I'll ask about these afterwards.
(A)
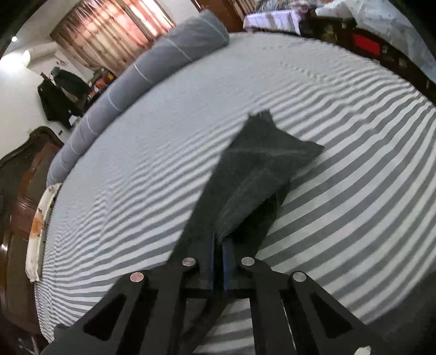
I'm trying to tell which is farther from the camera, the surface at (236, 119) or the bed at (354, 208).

The surface at (236, 119)

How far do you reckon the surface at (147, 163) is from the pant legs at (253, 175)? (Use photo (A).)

Approximately 20.6 cm

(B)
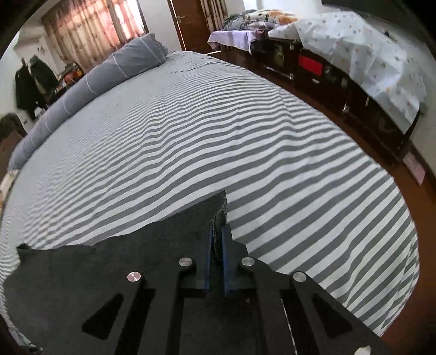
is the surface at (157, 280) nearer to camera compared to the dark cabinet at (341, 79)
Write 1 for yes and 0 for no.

1

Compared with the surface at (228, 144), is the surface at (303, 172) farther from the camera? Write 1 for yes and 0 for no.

0

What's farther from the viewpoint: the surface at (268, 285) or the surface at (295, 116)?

The surface at (295, 116)

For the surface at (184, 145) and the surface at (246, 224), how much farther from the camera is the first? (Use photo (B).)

Approximately 8.0 cm

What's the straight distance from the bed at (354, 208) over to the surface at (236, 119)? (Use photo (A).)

Approximately 19.0 cm

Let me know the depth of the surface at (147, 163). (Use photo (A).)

Approximately 27.6 cm

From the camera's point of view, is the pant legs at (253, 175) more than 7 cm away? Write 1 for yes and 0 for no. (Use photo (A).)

1

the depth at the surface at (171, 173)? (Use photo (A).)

Approximately 22.9 cm

